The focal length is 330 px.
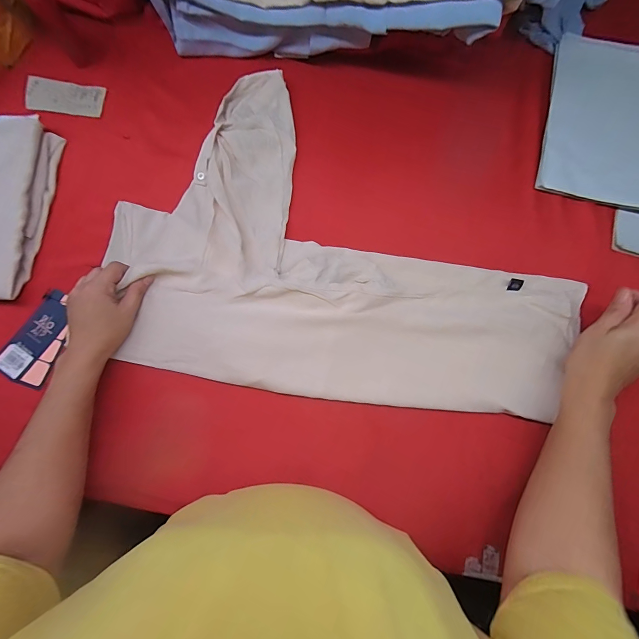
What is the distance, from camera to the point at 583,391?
0.349 meters

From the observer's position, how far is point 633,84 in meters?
0.476

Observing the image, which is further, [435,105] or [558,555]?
[435,105]

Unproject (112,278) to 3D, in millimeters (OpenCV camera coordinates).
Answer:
(-245, -49, 386)

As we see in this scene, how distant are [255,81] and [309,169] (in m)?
0.156

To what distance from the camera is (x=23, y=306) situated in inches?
16.90

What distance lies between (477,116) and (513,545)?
1.865ft

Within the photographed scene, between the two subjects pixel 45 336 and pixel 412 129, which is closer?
pixel 45 336

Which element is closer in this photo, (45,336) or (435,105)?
(45,336)

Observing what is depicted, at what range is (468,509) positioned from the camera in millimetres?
395

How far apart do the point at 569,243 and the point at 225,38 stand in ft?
1.881

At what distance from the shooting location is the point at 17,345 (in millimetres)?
411

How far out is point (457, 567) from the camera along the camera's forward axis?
37.9cm

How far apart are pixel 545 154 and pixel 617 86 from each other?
0.501 feet

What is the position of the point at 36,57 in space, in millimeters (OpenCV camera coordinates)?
(-429, -397, 494)

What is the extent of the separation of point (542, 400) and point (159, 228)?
1.788ft

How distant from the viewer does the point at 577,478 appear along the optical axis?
0.316 metres

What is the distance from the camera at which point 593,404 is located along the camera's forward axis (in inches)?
13.40

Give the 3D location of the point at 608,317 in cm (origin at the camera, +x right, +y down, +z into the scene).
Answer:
(31.6, -0.3, 35.6)

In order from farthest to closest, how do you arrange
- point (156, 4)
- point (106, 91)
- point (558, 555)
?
1. point (106, 91)
2. point (156, 4)
3. point (558, 555)

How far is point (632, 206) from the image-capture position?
45.4 cm

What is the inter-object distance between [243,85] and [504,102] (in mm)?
396

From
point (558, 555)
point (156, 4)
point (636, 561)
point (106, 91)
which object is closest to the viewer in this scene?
point (558, 555)
